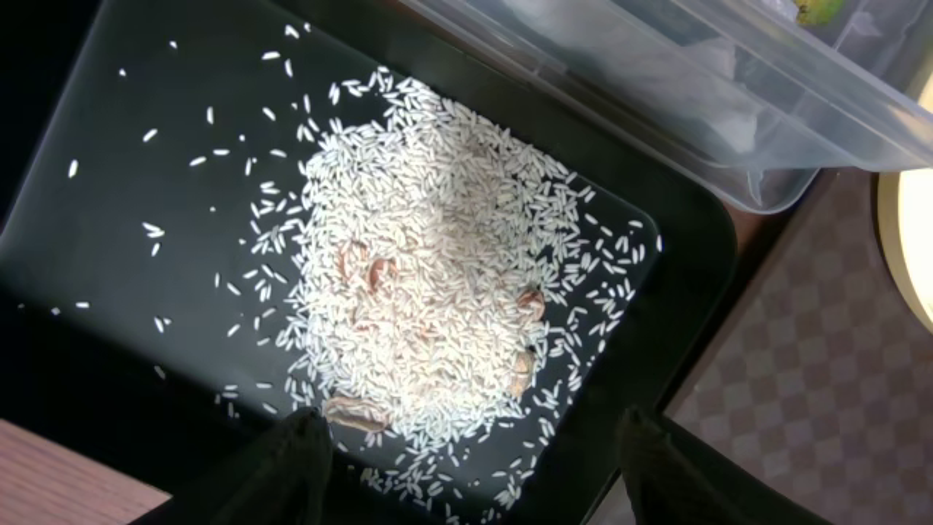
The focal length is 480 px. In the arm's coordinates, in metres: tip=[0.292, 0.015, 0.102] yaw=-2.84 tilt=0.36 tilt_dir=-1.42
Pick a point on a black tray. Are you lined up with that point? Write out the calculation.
Black tray: pixel (140, 422)
Where the gripper would land: (453, 318)
Gap right in the image ≈ -0.125 m
Gap up in the image ≈ -0.041 m
Image right, in the arm's axes = (cos(yaw), sin(yaw)) = (cos(-2.84), sin(-2.84)) = (-0.955, -0.297)
Image up, in the arm's axes = (-sin(yaw), cos(yaw)) = (0.297, -0.955)
Move = gap right × image right + gap up × image up = -0.125 × (-0.955, -0.297) + (-0.041) × (0.297, -0.955) = (0.107, 0.076) m
New position = tip + move = (0.292, 0.015) + (0.107, 0.076) = (0.399, 0.091) m
Length of the move = √(0.107² + 0.076²) = 0.131 m
Lined up (within 0.02 m)? 0.131 ≥ 0.02, so no
